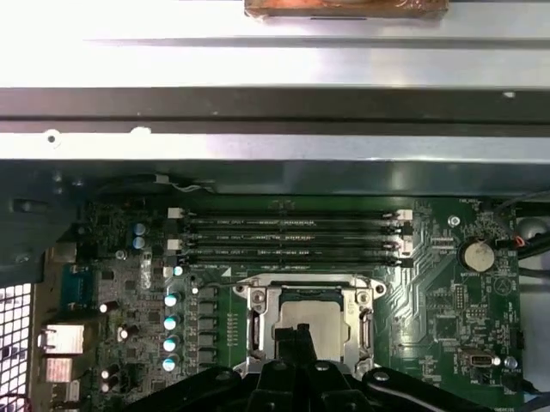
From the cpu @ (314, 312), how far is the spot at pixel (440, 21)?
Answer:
approx. 24.4 cm
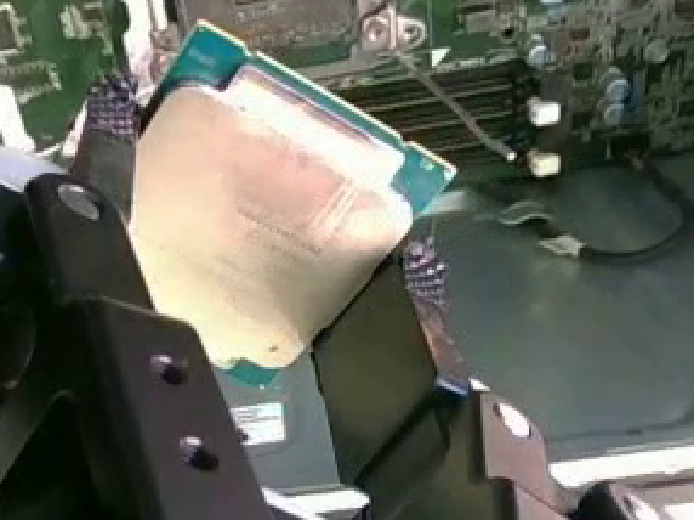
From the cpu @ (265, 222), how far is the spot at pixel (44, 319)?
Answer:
approx. 5.5 cm
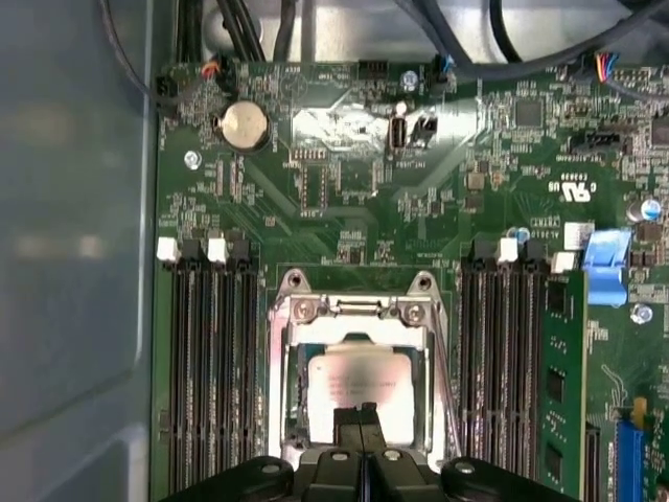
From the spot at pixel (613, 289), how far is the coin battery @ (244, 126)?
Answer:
approx. 16.9 cm
